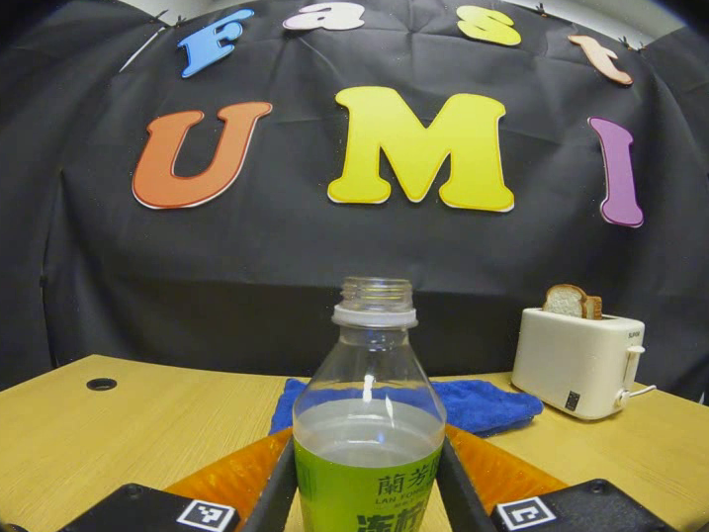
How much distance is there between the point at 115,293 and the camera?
0.48 m

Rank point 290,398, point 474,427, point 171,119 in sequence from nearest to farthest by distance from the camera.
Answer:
point 474,427, point 290,398, point 171,119

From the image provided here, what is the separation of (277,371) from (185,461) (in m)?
0.28

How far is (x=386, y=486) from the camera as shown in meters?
0.08

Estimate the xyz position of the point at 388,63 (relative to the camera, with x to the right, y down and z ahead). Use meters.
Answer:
(0.065, -0.497, 0.538)

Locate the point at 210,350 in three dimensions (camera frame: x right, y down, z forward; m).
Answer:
(-0.250, 0.158, 0.479)

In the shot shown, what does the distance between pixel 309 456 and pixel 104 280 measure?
2.034 ft

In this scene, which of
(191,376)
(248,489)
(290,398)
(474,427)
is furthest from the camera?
(191,376)

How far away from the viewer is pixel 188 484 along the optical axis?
7.1cm

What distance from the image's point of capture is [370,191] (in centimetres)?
50.1

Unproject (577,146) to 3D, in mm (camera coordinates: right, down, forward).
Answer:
(474, -313, 507)

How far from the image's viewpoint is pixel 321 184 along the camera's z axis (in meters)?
0.50

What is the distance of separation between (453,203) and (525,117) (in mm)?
310

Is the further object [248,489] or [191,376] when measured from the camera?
[191,376]

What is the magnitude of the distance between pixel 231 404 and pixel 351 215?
1.195 ft

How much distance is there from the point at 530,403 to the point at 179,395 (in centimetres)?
46.4

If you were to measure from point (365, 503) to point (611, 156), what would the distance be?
2.587 ft

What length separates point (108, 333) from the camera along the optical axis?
480 millimetres

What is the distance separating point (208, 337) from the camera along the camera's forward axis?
0.48 m

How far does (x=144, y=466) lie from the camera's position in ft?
0.57

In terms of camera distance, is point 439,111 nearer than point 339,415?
No

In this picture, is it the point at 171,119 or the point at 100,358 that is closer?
the point at 100,358

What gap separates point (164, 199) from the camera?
1.633 feet
